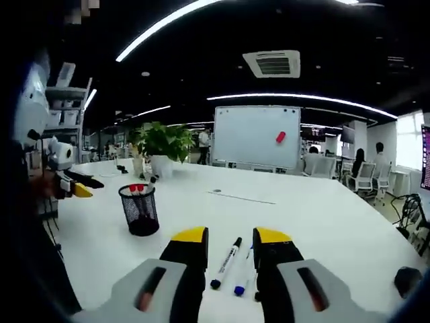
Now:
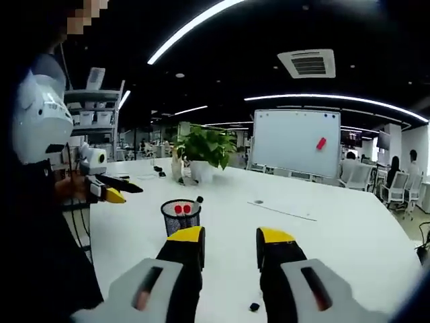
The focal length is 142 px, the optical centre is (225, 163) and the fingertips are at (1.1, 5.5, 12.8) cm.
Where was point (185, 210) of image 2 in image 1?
[139, 189]
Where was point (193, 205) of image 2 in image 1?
[148, 186]
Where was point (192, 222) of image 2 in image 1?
[147, 202]
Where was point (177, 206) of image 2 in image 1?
[132, 184]
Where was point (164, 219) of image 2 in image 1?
[123, 201]
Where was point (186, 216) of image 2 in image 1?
[140, 195]
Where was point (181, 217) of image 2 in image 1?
[136, 197]
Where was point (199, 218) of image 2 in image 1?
[153, 198]
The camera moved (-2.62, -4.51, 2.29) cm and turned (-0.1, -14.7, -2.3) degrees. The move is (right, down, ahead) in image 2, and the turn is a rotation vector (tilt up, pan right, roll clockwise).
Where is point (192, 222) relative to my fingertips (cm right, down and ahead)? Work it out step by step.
In image 1: (147, 202)
Lens distortion: large, but it mostly cancels out here
With the camera's turn undone = (147, 202) rotated by (0.1, 14.7, 2.3) degrees = (188, 196)
Disparity in y = 196 - 222 = -26 px
Pixels from centre = 196 - 163 = 33 px
Depth = (focal length × move down - pixels from centre × move ahead) / disparity = (142 × (-4.51) - 33 × 2.29) / (-26) = (-640.42 - 75.57) / (-26) = -715.99 / (-26) = 27.5 cm
Right of the camera ≈ -6.9 cm
Down from the camera ≈ 12.3 cm
Offset = (right, down, depth) - fingertips = (-6.9, 12.3, 27.5) - (1.1, 5.5, 12.8) = (-8.0, 6.8, 14.7) cm
Is that point where the fingertips would close? no
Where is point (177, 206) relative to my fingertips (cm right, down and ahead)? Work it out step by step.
In image 1: (132, 184)
Lens distortion: large, but it mostly cancels out here
With the camera's turn undone = (132, 184) rotated by (0.1, 14.7, 2.3) degrees = (177, 179)
Disparity in y = 179 - 206 = -27 px
Pixels from centre = 179 - 163 = 16 px
Depth = (focal length × move down - pixels from centre × move ahead) / disparity = (142 × (-4.51) - 16 × 2.29) / (-27) = (-640.42 - 36.64) / (-27) = -677.06 / (-27) = 25.1 cm
Right of the camera ≈ -9.1 cm
Down from the camera ≈ 8.0 cm
Offset = (right, down, depth) - fingertips = (-9.1, 8.0, 25.1) - (1.1, 5.5, 12.8) = (-10.2, 2.5, 12.3) cm
Is that point where the fingertips would close? no
